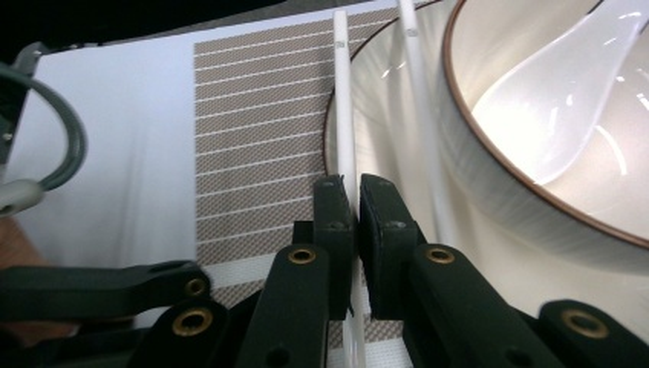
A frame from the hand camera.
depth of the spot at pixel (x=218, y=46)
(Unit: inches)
About 8.6 in
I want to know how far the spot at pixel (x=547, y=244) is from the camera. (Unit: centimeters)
About 9.5 cm
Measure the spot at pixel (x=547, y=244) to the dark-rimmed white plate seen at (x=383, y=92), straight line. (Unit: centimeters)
About 10.2 cm
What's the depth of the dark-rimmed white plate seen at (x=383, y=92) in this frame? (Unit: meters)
About 0.168 m
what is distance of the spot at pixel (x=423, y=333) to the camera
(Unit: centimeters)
About 6.3 cm
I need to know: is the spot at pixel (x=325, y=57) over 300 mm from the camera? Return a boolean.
False
